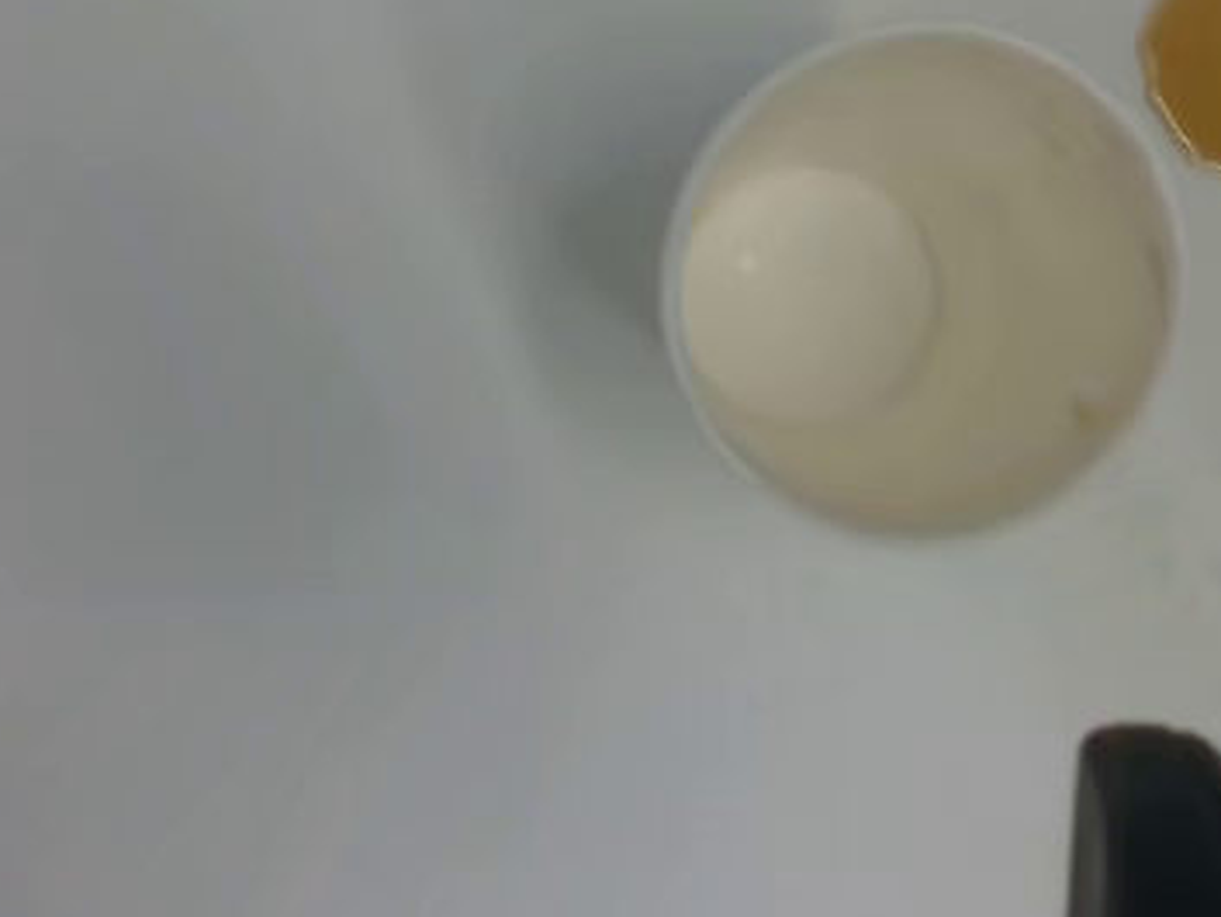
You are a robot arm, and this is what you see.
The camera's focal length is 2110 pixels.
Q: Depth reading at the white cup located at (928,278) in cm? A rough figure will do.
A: 47
